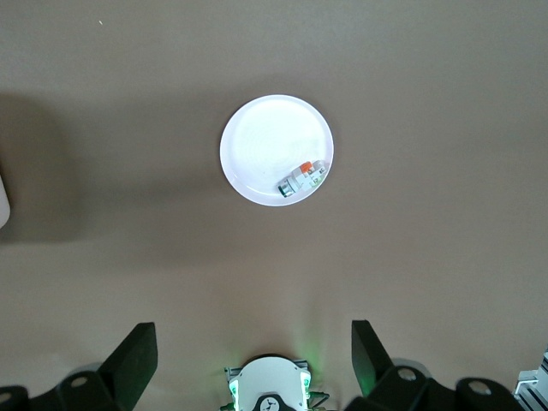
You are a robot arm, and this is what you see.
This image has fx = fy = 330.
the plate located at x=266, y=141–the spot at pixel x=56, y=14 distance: 0.340 metres
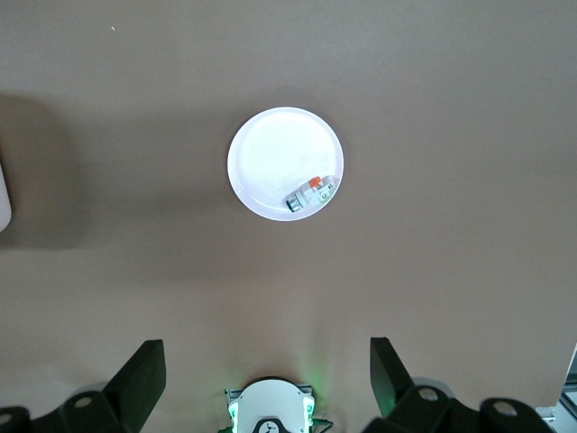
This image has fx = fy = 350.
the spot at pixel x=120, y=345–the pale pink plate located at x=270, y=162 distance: 0.479 metres
